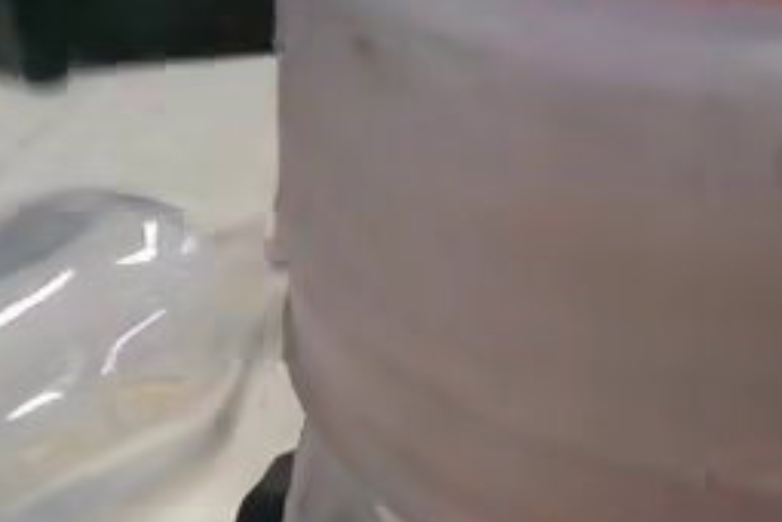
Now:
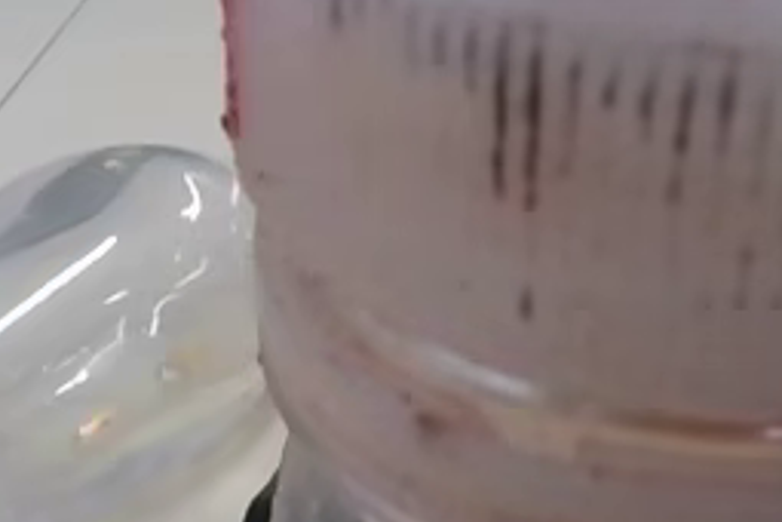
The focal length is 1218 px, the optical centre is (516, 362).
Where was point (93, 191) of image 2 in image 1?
[48, 232]
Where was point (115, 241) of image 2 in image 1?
[66, 280]
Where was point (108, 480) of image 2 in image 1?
[47, 509]
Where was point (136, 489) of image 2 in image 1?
[72, 519]
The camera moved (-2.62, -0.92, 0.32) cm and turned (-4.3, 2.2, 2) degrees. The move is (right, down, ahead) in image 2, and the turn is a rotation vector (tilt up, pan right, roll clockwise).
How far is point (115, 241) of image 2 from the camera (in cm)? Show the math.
Match in image 1: (66, 280)
Lens distortion: small
Corrected for the turn = (66, 280) rotated by (4.3, -2.2, -2) degrees = (4, 203)
Shift in x = 4 - 115 = -111 px
Pixels from centre = 4 - 516 = -512 px
Depth = (focal length * move right - pixels from centre * move ahead) / shift = (1218 * (-2.62) - (-512) * 0.32) / (-111) = (-3191.16 - (-163.84)) / (-111) = -3027.32 / (-111) = 27.3 cm
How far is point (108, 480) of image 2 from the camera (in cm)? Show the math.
Match in image 1: (47, 509)
Lens distortion: small
Corrected for the turn = (47, 509) rotated by (4.3, -2.2, -2) degrees = (0, 436)
Shift in x = 0 - 108 = -108 px
Pixels from centre = 0 - 516 = -516 px
Depth = (focal length * move right - pixels from centre * move ahead) / shift = (1218 * (-2.62) - (-516) * 0.32) / (-108) = (-3191.16 - (-165.12)) / (-108) = -3026.04 / (-108) = 28.0 cm
